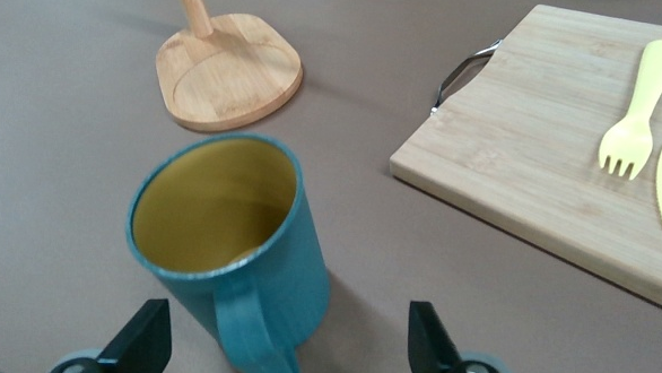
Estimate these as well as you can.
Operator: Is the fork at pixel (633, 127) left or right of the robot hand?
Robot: right
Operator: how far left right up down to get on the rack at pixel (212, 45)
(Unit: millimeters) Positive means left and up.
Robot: (+105, +163)
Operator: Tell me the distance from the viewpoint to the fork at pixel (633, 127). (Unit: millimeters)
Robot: 276
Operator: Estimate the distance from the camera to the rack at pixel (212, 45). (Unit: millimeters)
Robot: 483
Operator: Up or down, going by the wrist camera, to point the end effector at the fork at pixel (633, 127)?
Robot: up
